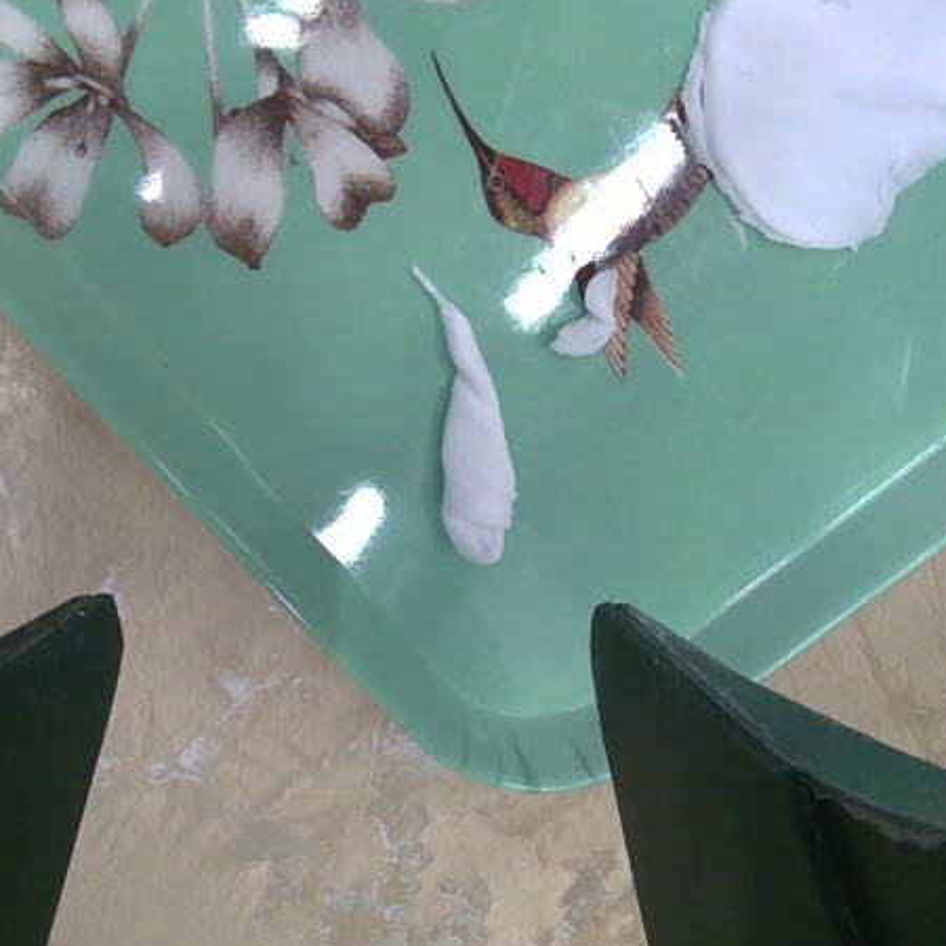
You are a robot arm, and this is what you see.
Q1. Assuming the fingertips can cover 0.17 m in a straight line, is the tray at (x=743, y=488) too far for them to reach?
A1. No

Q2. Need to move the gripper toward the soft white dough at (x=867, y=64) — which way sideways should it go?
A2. Right

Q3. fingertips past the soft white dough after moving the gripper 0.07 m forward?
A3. No

